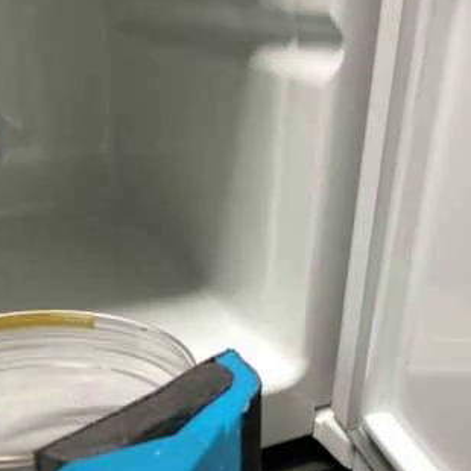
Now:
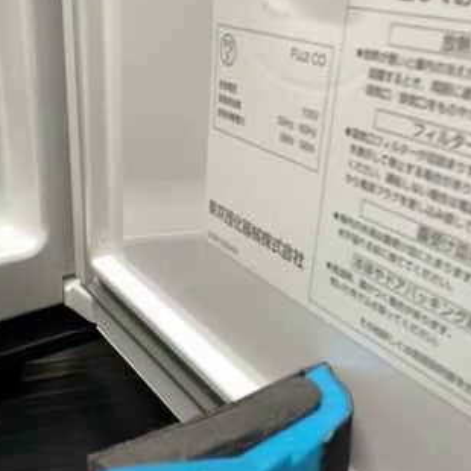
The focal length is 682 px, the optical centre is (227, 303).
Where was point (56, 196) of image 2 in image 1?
[322, 323]
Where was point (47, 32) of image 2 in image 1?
[346, 154]
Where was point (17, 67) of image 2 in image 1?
[302, 187]
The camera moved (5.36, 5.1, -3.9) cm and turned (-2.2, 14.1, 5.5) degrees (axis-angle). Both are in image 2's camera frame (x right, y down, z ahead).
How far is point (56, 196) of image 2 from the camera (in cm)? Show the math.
In image 1: (322, 323)
Lens distortion: small
With the camera's turn undone = (322, 323) rotated by (2.2, -14.1, -5.5) degrees = (154, 296)
Disparity in y = 296 - 196 = 100 px
Pixels from centre = 296 - 303 = -7 px
Depth = (focal length * move down - pixels from centre * move ahead) / disparity = (682 * 5.1 - (-7) * (-3.9)) / 100 = (3478.2 - 27.3) / 100 = 3450.9 / 100 = 34.5 cm
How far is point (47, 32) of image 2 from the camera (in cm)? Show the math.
In image 1: (346, 154)
Lens distortion: small
With the camera's turn undone = (346, 154) rotated by (2.2, -14.1, -5.5) degrees = (161, 125)
Disparity in x = 161 - 47 = 114 px
Pixels from centre = 161 - 227 = -66 px
Depth = (focal length * move right - pixels from centre * move ahead) / disparity = (682 * 5.36 - (-66) * (-3.9)) / 114 = (3655.52 - 257.4) / 114 = 3398.12 / 114 = 29.8 cm
